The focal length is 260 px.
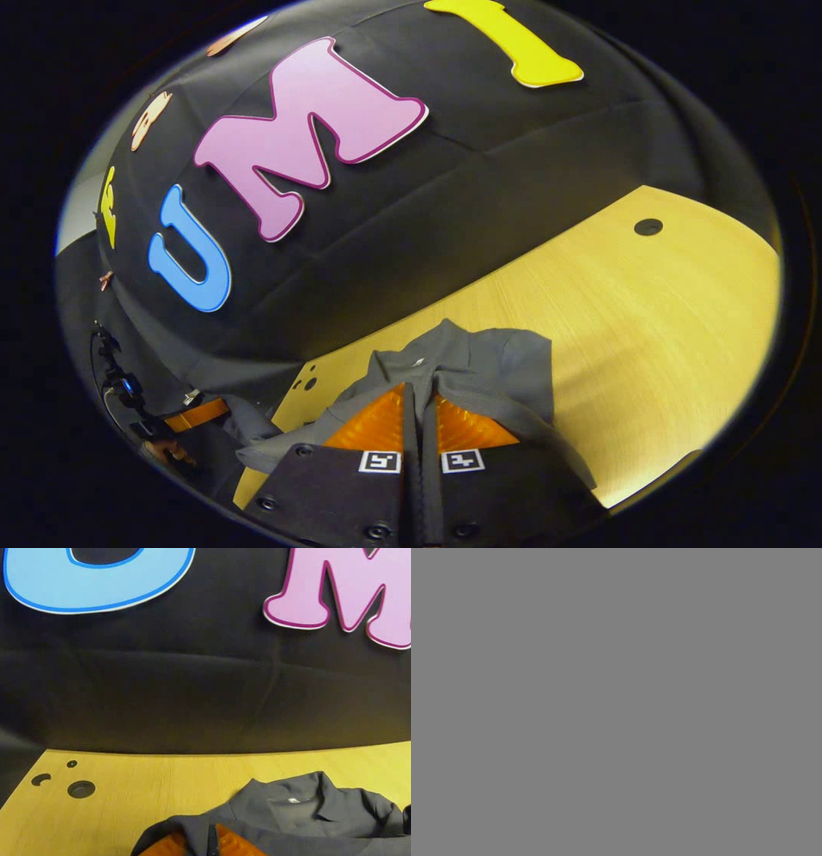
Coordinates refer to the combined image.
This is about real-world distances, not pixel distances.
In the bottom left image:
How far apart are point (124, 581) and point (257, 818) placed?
0.436 meters

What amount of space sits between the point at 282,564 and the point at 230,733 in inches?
13.71

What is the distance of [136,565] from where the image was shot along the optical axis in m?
0.263

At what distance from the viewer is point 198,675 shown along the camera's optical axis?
0.392m

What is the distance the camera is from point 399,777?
45.0 cm

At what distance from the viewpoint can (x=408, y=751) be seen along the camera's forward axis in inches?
21.73

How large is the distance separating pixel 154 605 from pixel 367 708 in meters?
0.483

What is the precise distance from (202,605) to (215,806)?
0.355 metres

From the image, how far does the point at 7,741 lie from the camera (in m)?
0.406

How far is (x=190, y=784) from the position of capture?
0.432m

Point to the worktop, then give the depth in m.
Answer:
(71, 837), 0.277 m

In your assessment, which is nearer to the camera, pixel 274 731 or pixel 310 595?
pixel 310 595

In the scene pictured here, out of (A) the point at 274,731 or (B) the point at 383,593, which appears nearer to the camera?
(B) the point at 383,593

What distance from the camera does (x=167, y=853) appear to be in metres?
0.102

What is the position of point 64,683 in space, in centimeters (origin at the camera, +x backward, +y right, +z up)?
(-37.4, -23.6, 3.7)

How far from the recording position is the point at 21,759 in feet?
1.395

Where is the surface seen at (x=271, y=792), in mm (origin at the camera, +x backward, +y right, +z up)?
(-409, 119, -181)
